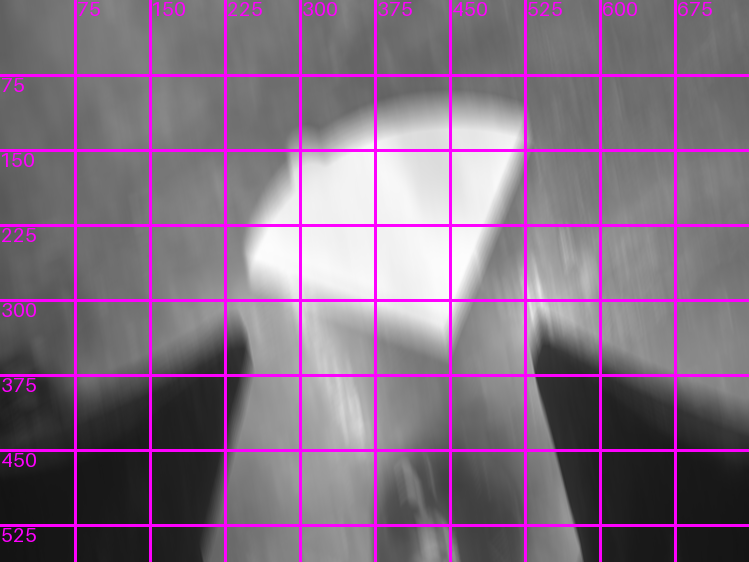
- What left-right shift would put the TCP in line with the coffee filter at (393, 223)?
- Right by 0.2 cm.
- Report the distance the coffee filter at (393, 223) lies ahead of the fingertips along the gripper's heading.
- Approximately 10.7 cm.
